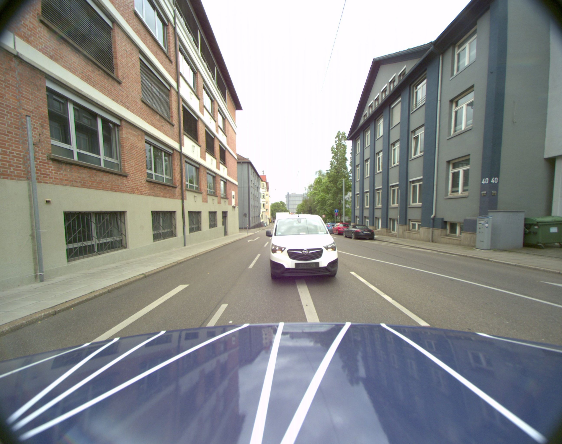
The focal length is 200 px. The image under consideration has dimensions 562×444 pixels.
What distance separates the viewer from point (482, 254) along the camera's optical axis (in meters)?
9.41

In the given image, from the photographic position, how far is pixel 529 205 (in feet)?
32.7

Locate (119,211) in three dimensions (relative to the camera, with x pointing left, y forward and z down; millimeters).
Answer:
(6459, 7830, -504)

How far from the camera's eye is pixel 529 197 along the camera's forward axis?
9.94 m

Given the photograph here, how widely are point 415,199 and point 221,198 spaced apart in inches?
717

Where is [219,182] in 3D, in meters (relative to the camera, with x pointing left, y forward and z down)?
(6.47, 20.48, -4.35)

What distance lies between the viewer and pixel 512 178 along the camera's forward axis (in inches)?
388

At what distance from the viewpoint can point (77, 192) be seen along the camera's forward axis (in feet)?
20.6

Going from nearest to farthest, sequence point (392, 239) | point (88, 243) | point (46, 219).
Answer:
1. point (46, 219)
2. point (88, 243)
3. point (392, 239)

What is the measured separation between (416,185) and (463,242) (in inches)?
238

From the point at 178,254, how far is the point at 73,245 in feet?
15.3

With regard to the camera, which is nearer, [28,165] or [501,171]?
[28,165]

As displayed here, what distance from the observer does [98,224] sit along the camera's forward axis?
23.6 ft

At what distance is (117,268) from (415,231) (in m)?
19.0

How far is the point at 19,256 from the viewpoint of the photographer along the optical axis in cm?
485

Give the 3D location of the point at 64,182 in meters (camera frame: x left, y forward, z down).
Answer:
(6.51, 5.91, -1.26)

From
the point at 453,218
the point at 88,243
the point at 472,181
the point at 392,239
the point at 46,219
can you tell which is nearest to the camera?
the point at 46,219

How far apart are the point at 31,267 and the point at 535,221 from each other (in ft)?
60.3

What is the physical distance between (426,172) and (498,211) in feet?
16.8

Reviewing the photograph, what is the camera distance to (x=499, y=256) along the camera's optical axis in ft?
29.0

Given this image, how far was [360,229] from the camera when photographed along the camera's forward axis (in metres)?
17.3

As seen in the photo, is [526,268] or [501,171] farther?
[501,171]

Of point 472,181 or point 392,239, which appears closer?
point 472,181
